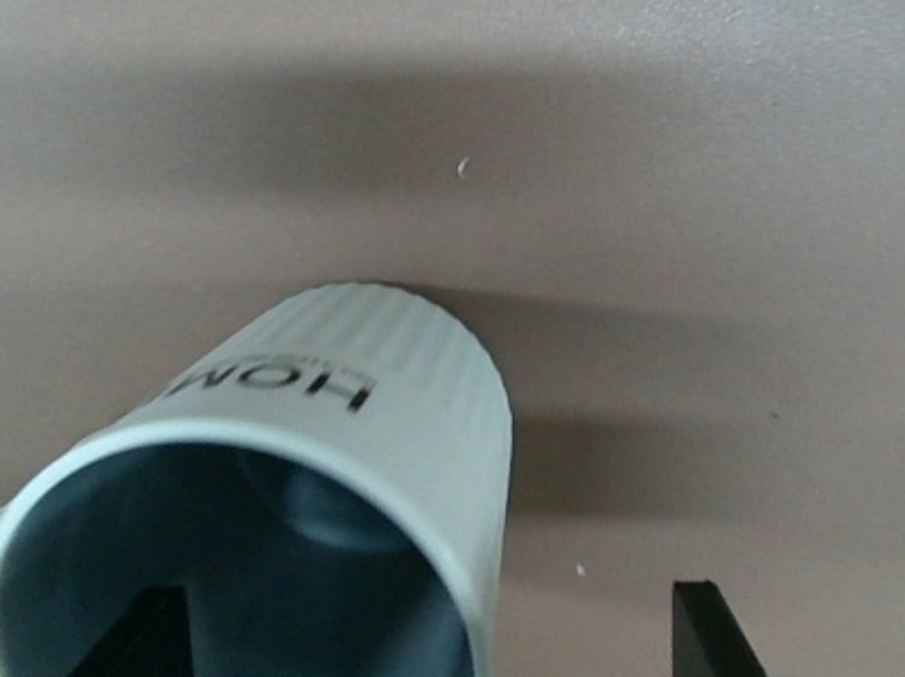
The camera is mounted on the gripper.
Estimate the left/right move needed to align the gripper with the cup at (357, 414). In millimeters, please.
left: 12 mm

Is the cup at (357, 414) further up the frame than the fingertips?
yes

